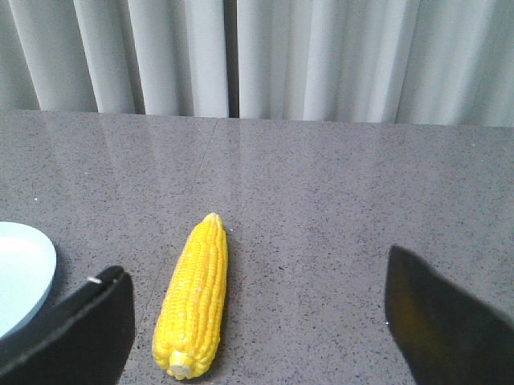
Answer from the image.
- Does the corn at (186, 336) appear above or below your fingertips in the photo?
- Below
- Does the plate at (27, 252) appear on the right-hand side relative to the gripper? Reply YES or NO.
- NO
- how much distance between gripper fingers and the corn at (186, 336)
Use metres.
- Around 0.201 metres
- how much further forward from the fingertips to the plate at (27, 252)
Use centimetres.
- Around 26.6 centimetres
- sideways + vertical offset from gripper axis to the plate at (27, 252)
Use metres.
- Left 0.242 metres, then down 0.143 metres
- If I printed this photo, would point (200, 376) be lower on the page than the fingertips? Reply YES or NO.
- YES
